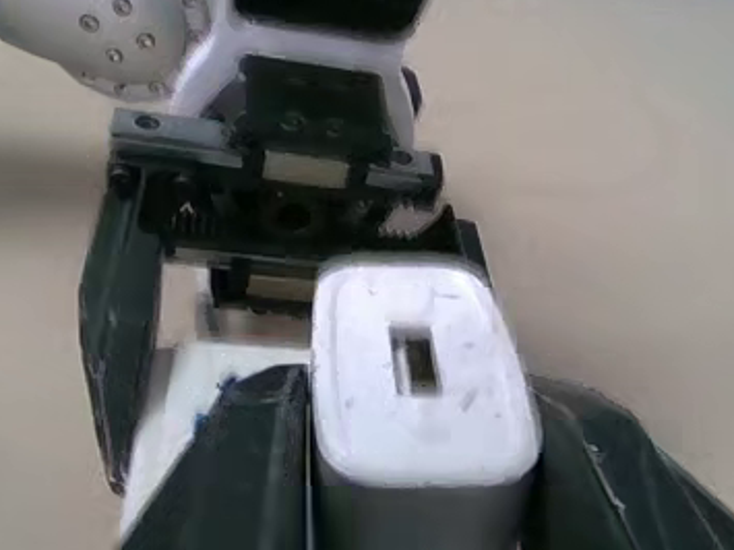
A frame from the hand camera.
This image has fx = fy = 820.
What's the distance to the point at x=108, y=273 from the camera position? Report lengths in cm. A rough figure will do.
Roughly 15 cm
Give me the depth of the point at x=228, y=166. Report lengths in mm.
Roughly 165 mm
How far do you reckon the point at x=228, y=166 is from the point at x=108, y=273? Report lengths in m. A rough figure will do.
Roughly 0.03 m
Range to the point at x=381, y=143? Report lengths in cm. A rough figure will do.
Roughly 17 cm
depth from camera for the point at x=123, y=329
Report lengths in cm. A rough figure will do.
Roughly 15 cm
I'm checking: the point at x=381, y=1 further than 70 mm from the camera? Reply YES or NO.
YES
